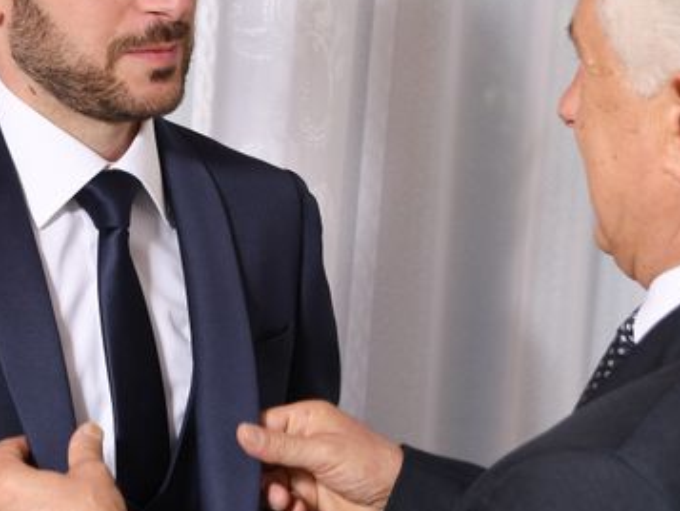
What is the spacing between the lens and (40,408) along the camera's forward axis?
1473 mm

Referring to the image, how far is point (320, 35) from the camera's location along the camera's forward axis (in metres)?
2.05

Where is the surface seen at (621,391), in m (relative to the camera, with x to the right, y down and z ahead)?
(0.19, 0.09, 1.10)

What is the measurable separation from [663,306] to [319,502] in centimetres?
55

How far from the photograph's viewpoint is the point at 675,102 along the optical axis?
3.87 feet

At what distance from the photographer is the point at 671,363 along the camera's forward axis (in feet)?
3.80

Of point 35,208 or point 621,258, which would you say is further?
point 35,208

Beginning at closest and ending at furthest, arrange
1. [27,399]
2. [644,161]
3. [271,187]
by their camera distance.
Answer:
[644,161] → [27,399] → [271,187]

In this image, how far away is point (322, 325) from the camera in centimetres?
179

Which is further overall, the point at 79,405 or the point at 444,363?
the point at 444,363

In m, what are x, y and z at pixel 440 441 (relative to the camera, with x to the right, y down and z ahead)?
(0.14, 0.25, 2.28)

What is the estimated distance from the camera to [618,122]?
4.03 ft

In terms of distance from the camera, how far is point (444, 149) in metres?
2.17

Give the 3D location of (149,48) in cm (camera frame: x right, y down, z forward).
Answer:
(-18, -20, 157)

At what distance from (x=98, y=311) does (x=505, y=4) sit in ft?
2.84

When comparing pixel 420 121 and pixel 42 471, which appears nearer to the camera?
pixel 42 471

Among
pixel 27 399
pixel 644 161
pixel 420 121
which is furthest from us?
pixel 420 121

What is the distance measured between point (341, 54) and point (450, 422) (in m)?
0.55

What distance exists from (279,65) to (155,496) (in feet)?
2.22

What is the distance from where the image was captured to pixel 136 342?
1550 millimetres

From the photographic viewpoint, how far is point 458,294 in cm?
226

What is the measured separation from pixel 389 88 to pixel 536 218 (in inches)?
10.7

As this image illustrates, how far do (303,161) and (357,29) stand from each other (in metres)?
0.18
